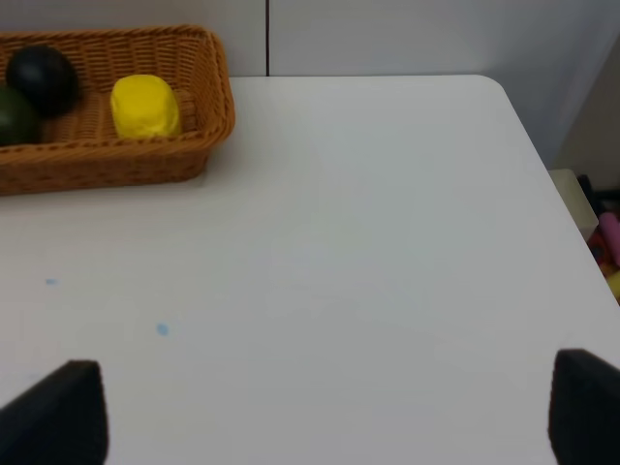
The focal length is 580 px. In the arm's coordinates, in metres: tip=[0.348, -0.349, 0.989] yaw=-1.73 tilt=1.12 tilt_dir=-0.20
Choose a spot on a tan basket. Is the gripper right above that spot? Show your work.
Tan basket: at (80, 154)
Where the gripper would land: below the picture
Error right in the picture ≈ -0.168 m
Error up in the picture ≈ 0.303 m
Picture right, in the arm's axes = (cos(yaw), sin(yaw)) = (cos(-1.73), sin(-1.73)) = (-0.159, -0.987)
Picture up, in the arm's axes = (-sin(yaw), cos(yaw)) = (0.987, -0.159)
Move = error right · picture right + error up · picture up = -0.168 · (-0.159, -0.987) + 0.303 · (0.987, -0.159) = (0.326, 0.118) m
Goal = tip + move = (0.348, -0.349) + (0.326, 0.118) = (0.674, -0.231) m
Distance to move = √(0.326² + 0.118²) = 0.347 m
Lined up (within 0.02 m)? 0.347 ≥ 0.02, so no
